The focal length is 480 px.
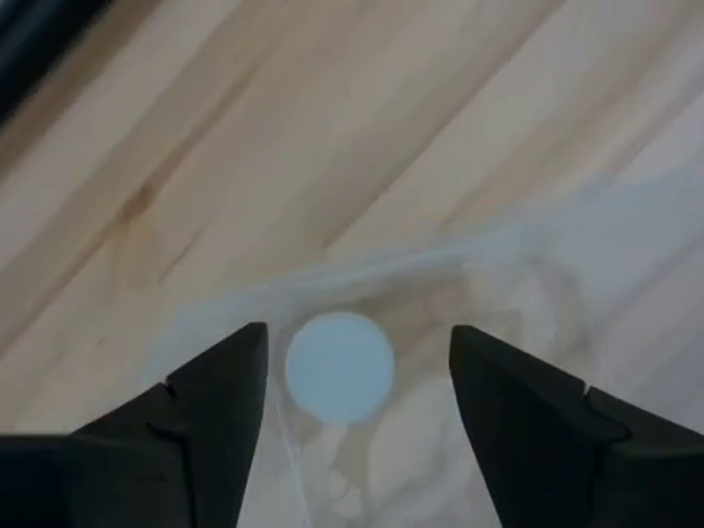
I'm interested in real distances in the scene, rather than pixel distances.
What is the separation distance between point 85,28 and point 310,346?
0.148 meters

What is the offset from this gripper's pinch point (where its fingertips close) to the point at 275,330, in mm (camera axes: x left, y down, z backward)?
(31, 4, -60)

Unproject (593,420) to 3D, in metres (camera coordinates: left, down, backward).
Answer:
(-0.032, 0.021, -0.065)

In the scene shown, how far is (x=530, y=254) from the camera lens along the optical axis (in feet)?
0.539

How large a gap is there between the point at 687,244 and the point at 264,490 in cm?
17.0

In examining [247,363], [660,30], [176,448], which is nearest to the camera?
[176,448]

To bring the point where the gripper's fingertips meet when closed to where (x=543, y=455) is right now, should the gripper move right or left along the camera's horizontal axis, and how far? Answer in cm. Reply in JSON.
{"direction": "right", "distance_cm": 2.5}

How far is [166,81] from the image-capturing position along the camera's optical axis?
0.546ft

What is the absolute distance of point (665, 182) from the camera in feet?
0.532

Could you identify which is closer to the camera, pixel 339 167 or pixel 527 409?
pixel 527 409

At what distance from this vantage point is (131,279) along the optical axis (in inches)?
6.70

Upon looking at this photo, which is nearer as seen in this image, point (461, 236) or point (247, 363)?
point (247, 363)

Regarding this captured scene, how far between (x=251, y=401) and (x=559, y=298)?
0.384 ft

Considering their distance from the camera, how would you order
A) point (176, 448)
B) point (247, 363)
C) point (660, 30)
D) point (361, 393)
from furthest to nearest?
point (660, 30)
point (361, 393)
point (247, 363)
point (176, 448)

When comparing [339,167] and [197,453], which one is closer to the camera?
[197,453]

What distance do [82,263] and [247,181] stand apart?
7.0 centimetres

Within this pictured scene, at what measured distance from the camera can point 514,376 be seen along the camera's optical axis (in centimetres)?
7.9

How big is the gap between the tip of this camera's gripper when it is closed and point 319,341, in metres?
0.012

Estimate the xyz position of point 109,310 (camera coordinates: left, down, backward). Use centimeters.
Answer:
(9.1, 1.7, -17.1)

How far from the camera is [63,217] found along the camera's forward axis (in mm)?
170

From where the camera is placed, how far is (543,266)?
0.164m

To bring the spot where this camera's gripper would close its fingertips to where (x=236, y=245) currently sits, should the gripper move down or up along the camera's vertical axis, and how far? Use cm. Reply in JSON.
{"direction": "up", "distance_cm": 2.7}

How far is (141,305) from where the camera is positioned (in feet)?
0.561

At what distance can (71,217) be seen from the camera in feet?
0.558

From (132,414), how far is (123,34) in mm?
156

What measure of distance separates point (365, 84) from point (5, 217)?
0.470 feet

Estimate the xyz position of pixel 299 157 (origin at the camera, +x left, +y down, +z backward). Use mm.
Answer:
(18, -37, -166)
